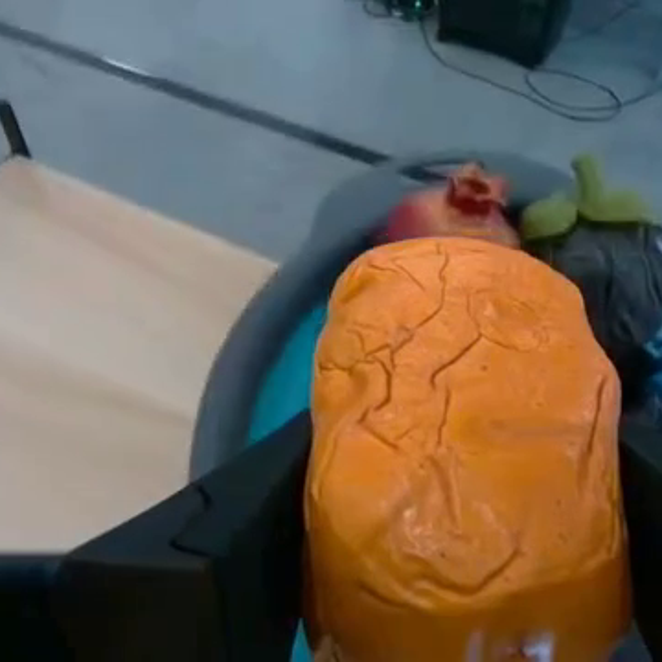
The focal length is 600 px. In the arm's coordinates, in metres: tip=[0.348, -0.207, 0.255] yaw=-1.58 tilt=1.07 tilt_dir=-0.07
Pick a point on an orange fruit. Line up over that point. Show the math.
Orange fruit: pixel (456, 536)
Where the gripper would land: (460, 437)
Offset right in the image ≈ -0.007 m
Offset up in the image ≈ -0.028 m
Image right, in the arm's axes = (cos(yaw), sin(yaw)) = (cos(-1.58), sin(-1.58)) = (-0.009, -1.000)
Image up, in the arm's axes = (-sin(yaw), cos(yaw)) = (1.000, -0.009)
Move = offset right × image right + offset up × image up = -0.007 × (-0.009, -1.000) + (-0.028) × (1.000, -0.009) = (-0.028, 0.007) m
Goal = tip + move = (0.348, -0.207) + (-0.028, 0.007) = (0.320, -0.200) m
Length of the move = √((-0.028)² + 0.007²) = 0.029 m
Already lined up (within 0.02 m)? 0.029 ≥ 0.02, so no
